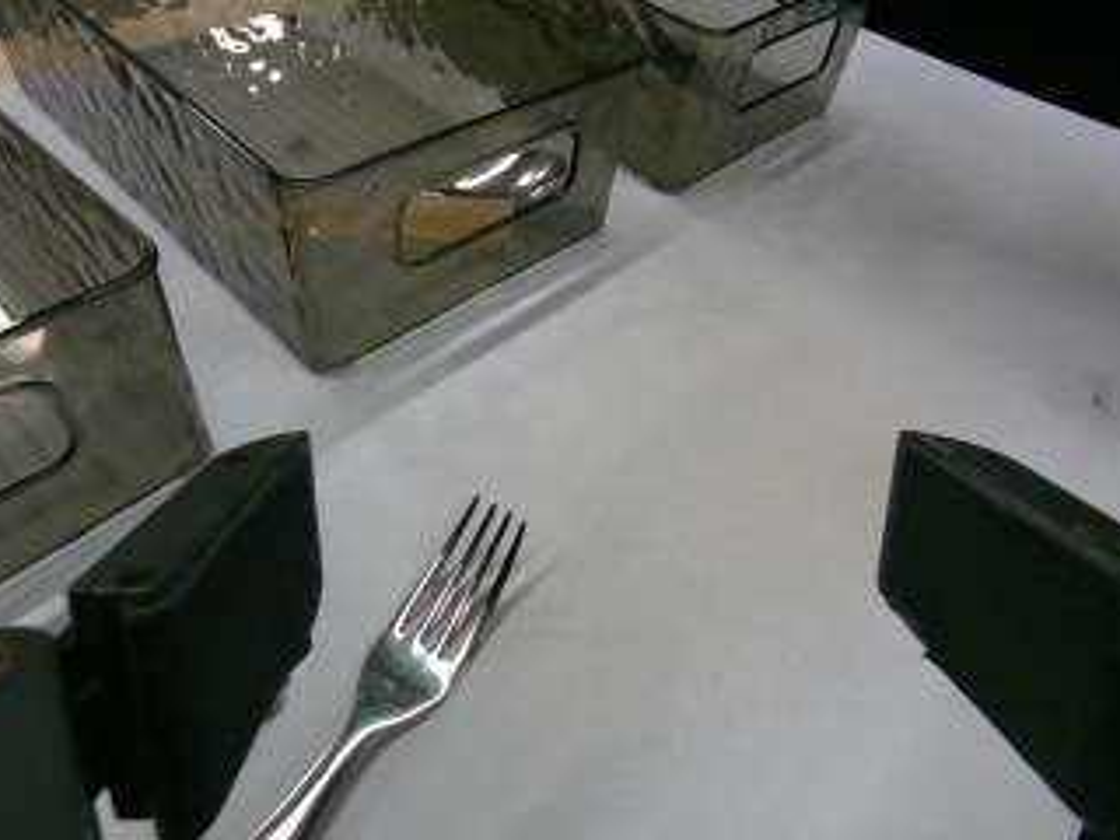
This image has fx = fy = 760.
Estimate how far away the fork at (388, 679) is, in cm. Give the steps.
True size ~ 2.1 cm
Edge pixels: (364, 664), (431, 708)
Apparent size = sqrt((431 - 364)**2 + (708 - 664)**2) = 80 px
Depth = focal length * true size / apparent size = 760 * 2.1 / 80 = 19.9 cm
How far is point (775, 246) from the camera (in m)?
0.343
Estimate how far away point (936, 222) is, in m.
0.371
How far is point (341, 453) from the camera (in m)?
0.242
